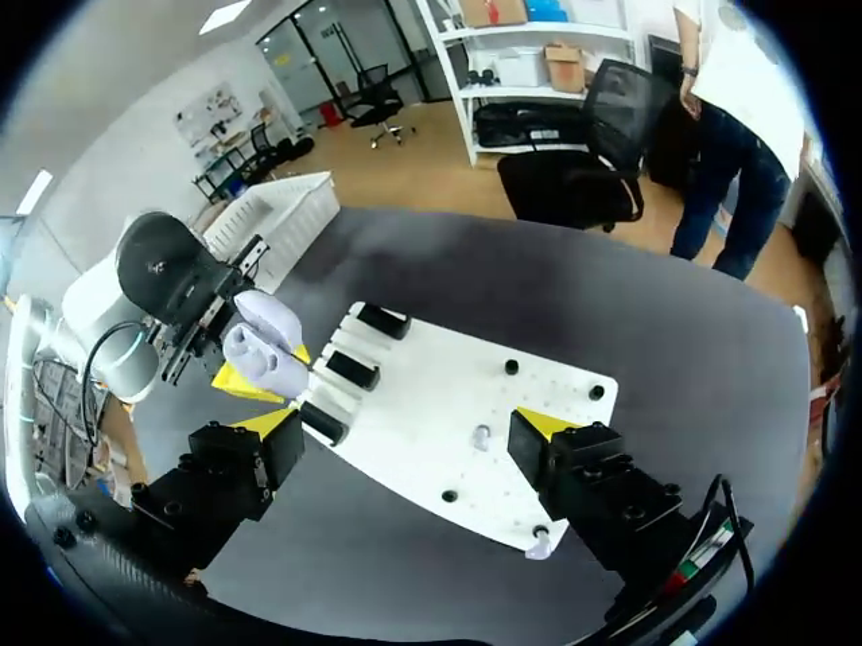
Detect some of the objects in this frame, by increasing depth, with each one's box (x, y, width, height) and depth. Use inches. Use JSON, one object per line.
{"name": "yellow plastic part", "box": [517, 406, 65, 35], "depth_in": 3.4}
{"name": "yellow plastic part", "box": [211, 346, 100, 58], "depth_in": 5.2}
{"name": "white board", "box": [299, 303, 319, 247], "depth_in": 9.1}
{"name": "white storage box", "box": [203, 172, 138, 121], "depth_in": 15.8}
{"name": "black office chair", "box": [498, 59, 174, 174], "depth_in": 32.1}
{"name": "white metal shelf", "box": [459, 86, 127, 15], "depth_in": 51.8}
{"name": "black bag", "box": [474, 101, 112, 47], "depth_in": 57.4}
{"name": "black office chair", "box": [345, 65, 59, 84], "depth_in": 82.6}

